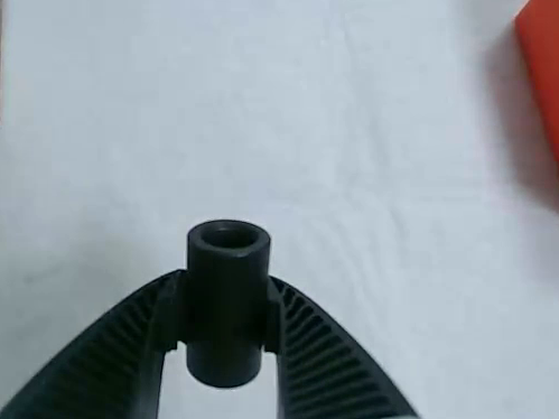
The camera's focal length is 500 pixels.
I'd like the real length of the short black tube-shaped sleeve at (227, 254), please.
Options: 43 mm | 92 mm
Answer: 43 mm
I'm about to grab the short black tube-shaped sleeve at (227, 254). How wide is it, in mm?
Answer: 20 mm.
